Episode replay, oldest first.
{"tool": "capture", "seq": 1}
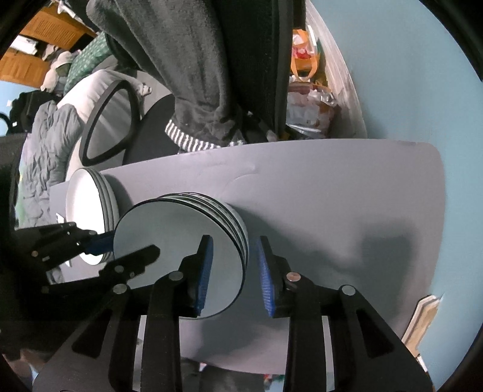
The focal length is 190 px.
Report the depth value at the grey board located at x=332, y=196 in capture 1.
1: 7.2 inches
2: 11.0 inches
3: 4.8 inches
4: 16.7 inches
1
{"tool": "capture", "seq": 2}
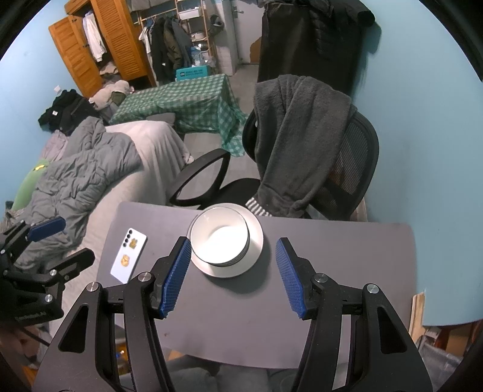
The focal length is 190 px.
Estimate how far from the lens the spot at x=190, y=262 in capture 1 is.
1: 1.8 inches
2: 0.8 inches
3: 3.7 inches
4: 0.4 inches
3
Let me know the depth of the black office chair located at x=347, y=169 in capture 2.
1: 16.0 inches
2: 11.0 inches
1
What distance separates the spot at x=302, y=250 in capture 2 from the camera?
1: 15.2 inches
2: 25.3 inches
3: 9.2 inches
1
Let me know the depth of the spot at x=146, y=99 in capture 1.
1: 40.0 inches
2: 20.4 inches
1
